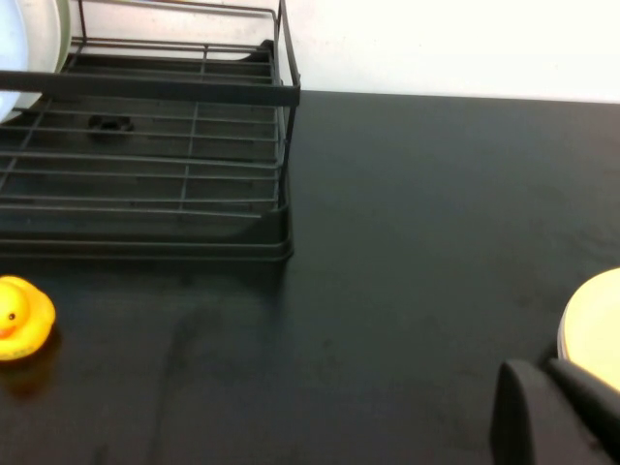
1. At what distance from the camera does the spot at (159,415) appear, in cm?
32.5 centimetres
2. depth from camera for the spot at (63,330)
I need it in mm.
362 millimetres
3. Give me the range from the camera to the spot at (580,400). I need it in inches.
3.9 inches
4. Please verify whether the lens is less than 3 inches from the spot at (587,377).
No
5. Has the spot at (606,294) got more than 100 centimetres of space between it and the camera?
No
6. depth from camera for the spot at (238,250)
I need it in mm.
431 millimetres
